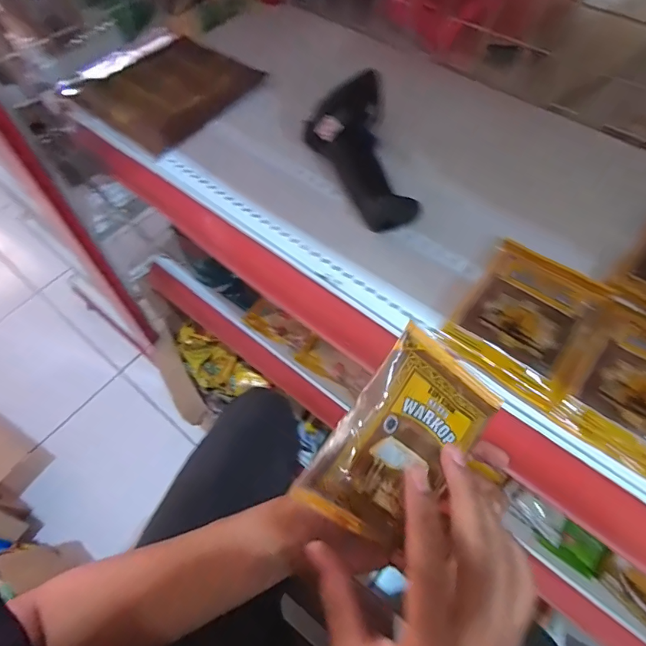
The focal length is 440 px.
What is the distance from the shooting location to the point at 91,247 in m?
0.67

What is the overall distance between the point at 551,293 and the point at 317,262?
0.20m

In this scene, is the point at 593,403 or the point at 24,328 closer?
the point at 593,403

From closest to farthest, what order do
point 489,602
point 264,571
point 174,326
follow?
point 489,602
point 264,571
point 174,326

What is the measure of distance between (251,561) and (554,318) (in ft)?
0.95

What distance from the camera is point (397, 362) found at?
0.26 m

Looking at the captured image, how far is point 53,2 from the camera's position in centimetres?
47.1

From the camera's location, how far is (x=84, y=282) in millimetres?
1181

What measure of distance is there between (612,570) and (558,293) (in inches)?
14.05

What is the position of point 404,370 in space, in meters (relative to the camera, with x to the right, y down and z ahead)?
(0.048, 0.028, 0.260)

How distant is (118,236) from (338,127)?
491 mm

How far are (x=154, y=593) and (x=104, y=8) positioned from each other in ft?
2.06

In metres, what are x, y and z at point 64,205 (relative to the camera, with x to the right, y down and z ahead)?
(-0.358, -0.163, 0.594)

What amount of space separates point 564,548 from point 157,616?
454mm

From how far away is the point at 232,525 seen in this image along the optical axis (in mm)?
319

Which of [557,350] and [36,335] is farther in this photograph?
[36,335]

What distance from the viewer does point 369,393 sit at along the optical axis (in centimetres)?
26.1

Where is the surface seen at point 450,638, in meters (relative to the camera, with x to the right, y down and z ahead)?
(0.057, 0.142, 0.202)

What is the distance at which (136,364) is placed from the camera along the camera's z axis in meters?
1.19

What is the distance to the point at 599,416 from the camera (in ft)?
1.03

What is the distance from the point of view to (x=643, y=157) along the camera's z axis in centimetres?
47.3

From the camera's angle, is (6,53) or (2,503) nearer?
(6,53)

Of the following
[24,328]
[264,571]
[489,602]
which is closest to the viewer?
[489,602]
